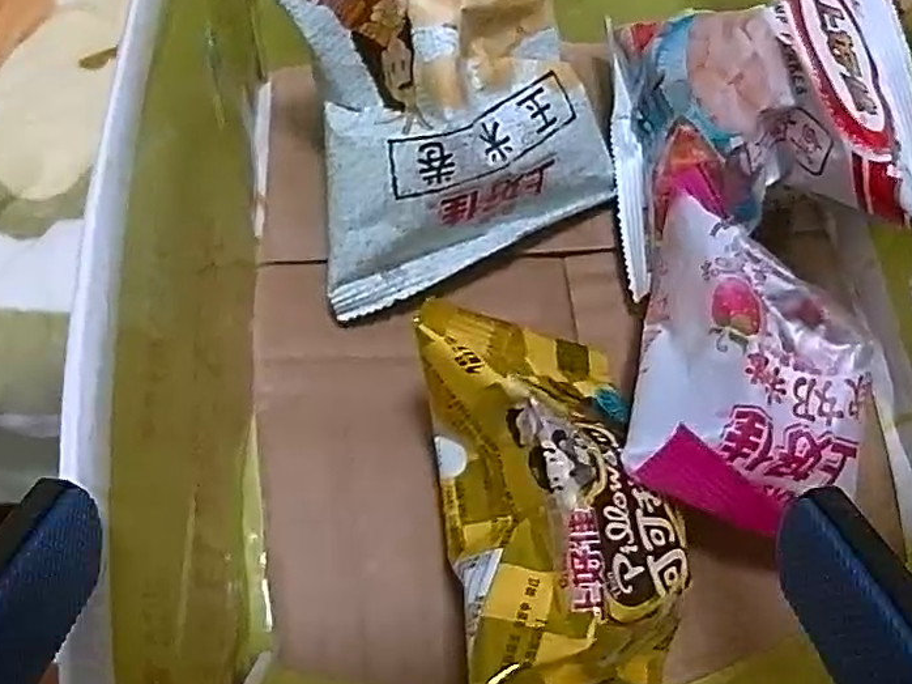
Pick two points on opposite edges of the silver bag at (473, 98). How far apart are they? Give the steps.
Actual size ≈ 8.8 cm
Opposite edges: (323, 134), (576, 75)
Size in pixels = √((576 − 323)² + (134 − 75)²) = 260 px
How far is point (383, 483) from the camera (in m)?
0.250
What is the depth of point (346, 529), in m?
0.241
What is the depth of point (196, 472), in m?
0.183
